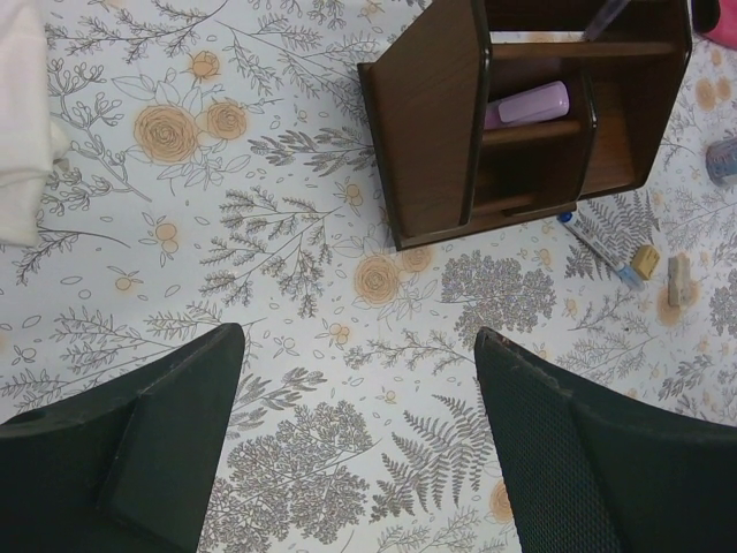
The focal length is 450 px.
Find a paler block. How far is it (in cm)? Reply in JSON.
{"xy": [681, 279], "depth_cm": 49.9}
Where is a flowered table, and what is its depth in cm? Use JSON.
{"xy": [287, 230], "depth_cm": 33.0}
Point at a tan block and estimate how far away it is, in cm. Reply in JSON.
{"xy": [646, 262], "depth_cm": 47.3}
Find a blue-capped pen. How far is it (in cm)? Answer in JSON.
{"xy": [600, 248], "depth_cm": 44.7}
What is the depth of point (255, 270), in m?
0.320
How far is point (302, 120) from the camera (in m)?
0.336
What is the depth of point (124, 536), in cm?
7.9
